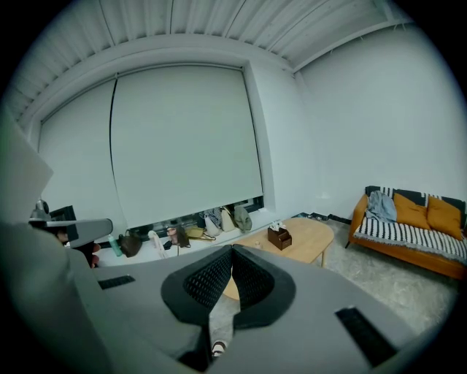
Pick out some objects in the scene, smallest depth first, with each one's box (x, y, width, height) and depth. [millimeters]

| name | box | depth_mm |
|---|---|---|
| brown tissue box | [268, 228, 24, 23] | 724 |
| dark brown handbag | [177, 226, 13, 22] | 954 |
| white roller blind | [112, 66, 150, 161] | 1068 |
| yellow handbag | [185, 226, 31, 15] | 1117 |
| beige bag | [221, 207, 14, 25] | 1140 |

